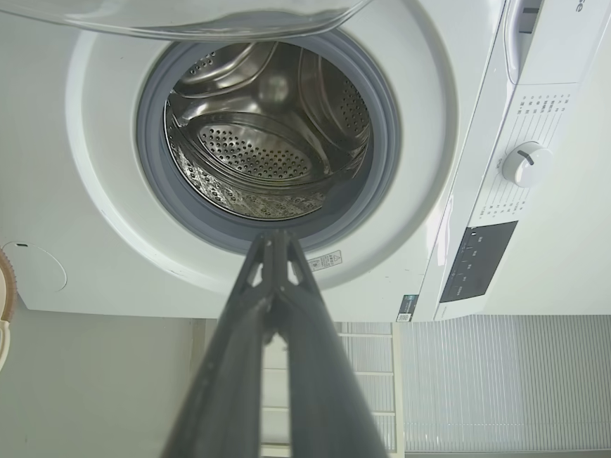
Given the surface at (144, 367) and the surface at (125, 176), return the one farther from the camera. Answer: Probably the surface at (144, 367).
please estimate depth for the surface at (478, 262) Answer: 22.5 inches.
i need the depth for the surface at (550, 258) Answer: I'd say 24.5 inches.
How far away does the surface at (280, 82) sit from the point where this was shot? Answer: I'd estimate 29.9 inches.
How far is the surface at (603, 175) from where the picture was taken? Answer: Approximately 20.7 inches.
How far are the surface at (478, 262) and the surface at (603, 175) from each other? Answer: ~8.6 inches
At what distance from the camera does the surface at (564, 271) appear? Answer: 25.4 inches or so.
